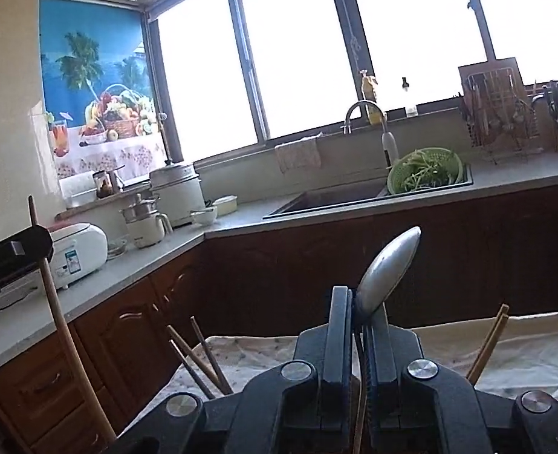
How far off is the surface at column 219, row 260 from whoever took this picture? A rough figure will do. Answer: 159 centimeters.
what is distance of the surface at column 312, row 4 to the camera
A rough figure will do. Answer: 181 centimeters.
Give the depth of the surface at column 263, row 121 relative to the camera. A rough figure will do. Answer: 213 centimeters.
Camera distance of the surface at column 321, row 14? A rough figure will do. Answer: 180 centimeters.
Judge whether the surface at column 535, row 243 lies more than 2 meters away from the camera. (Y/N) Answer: N.
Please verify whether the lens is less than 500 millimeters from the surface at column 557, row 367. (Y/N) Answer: Y.
